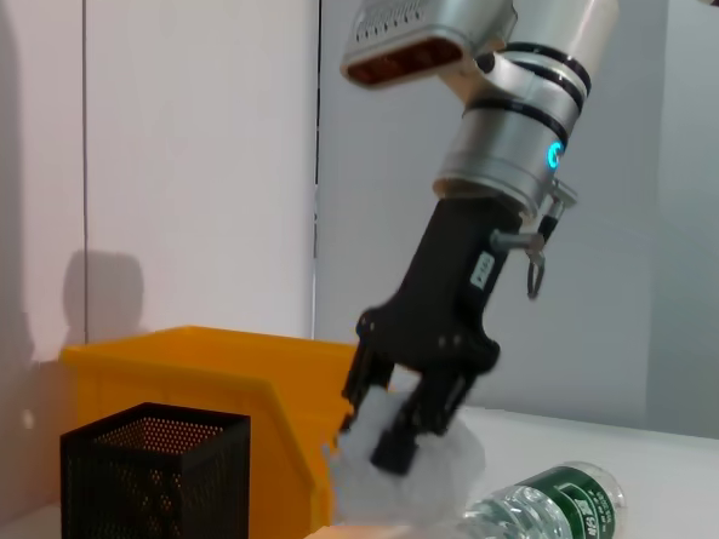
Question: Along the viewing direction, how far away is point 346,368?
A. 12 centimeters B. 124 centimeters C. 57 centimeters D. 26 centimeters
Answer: C.

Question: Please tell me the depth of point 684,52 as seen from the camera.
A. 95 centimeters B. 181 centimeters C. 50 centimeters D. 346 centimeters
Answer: B.

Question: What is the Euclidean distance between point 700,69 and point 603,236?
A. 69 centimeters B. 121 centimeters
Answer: B.

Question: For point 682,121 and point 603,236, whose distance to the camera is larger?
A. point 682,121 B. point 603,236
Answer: A.

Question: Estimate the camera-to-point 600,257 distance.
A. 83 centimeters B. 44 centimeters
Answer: A.

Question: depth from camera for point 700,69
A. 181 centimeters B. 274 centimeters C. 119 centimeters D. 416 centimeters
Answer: A.

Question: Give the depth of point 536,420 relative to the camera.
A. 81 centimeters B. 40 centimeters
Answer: A.

